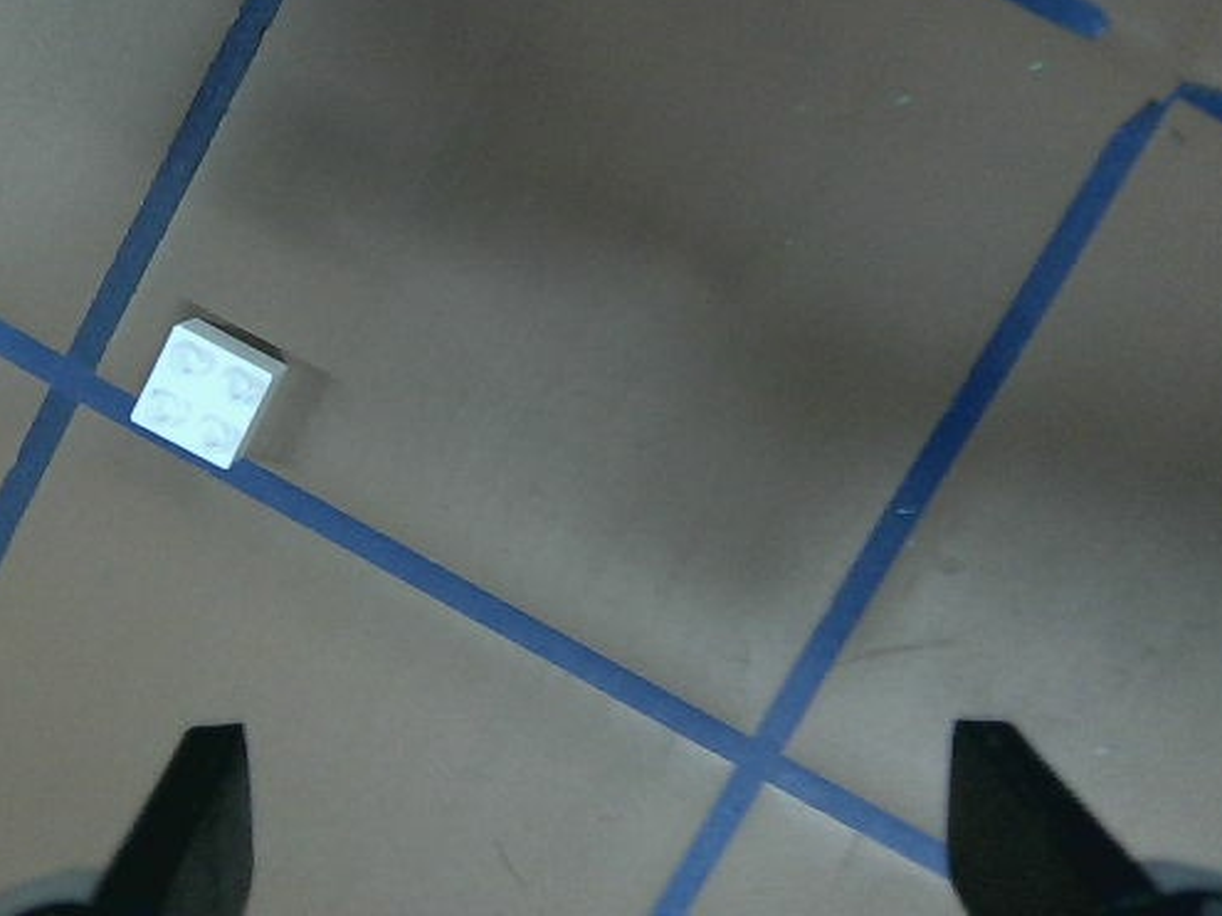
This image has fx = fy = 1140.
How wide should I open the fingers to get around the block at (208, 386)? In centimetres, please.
3.4 centimetres
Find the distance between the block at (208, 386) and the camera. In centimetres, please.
33.7 centimetres
